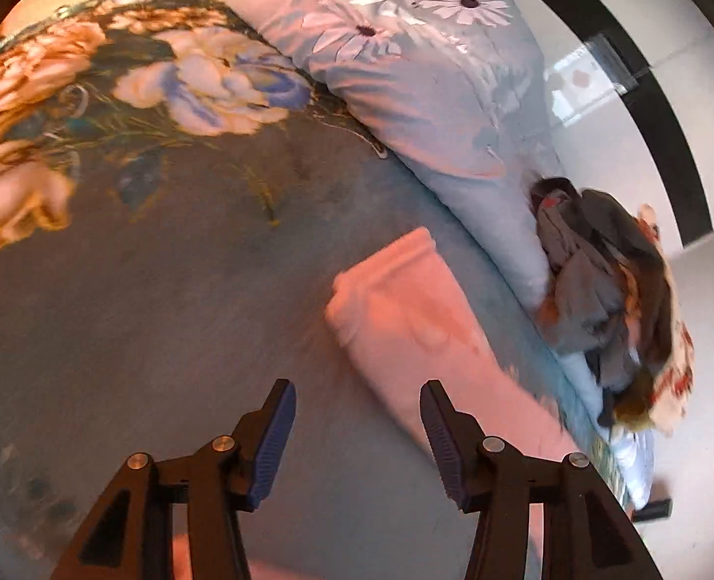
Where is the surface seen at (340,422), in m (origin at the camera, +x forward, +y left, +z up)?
(0.164, 0.009, -0.077)

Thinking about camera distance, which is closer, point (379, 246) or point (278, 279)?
point (278, 279)

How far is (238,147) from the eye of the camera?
0.194 m

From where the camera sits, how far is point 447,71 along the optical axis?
362mm

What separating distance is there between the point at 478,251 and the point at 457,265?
55 mm

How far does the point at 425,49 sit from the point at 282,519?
573 mm

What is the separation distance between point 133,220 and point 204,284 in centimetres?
6.0

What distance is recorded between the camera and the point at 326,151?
24.2 cm

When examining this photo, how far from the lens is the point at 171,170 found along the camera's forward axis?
15.7 centimetres

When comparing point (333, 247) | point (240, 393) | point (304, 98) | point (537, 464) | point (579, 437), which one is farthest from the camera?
point (579, 437)

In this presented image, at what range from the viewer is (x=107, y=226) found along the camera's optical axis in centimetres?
12.3

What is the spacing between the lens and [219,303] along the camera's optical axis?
150 millimetres

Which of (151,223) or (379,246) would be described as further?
(379,246)

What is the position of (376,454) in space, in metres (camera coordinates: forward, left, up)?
(0.168, -0.012, -0.102)

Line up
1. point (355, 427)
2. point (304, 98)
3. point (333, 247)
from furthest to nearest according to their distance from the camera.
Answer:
point (304, 98) > point (333, 247) > point (355, 427)

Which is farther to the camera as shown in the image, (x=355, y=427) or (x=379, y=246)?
(x=379, y=246)

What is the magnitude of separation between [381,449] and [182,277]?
156mm

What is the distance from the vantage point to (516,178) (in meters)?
0.346

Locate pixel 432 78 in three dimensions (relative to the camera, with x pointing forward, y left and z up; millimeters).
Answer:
(296, -92, 259)

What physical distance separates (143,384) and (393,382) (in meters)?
0.133

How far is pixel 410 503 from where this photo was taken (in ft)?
0.547

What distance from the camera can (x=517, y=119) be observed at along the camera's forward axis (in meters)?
0.575

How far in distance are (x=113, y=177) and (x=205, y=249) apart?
8.3 centimetres
